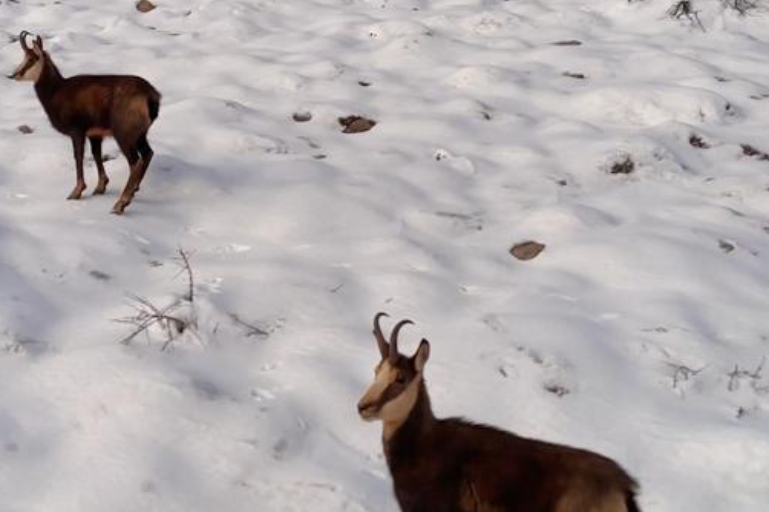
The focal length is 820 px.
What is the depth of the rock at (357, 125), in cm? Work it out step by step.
Opposite edges: (339, 125), (376, 121)
Physical size ≈ 34.6 cm
Apparent size = √((376 - 339)² + (125 - 121)²) = 37 px
Depth = focal length · physical size / apparent size = 820 · 34.6 / 37 = 766.8 cm
